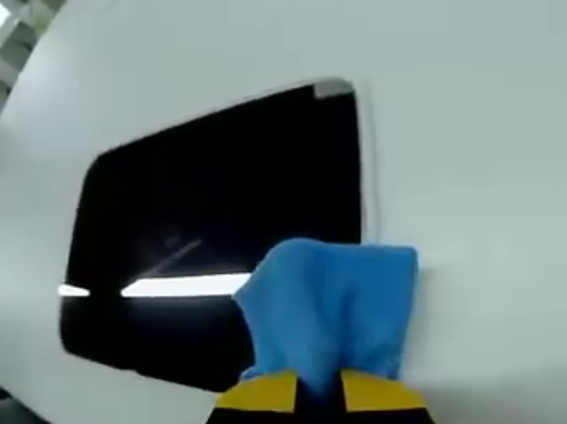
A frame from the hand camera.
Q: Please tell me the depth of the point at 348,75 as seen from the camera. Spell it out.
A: Eighteen centimetres
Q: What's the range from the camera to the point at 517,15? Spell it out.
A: Fourteen centimetres
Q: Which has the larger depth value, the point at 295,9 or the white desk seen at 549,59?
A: The point at 295,9
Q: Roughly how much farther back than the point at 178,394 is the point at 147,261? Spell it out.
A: Four centimetres
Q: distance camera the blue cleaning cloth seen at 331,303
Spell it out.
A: Eleven centimetres
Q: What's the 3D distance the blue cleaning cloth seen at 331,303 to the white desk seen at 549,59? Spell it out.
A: Sixteen centimetres
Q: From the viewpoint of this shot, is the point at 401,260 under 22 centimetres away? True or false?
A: True
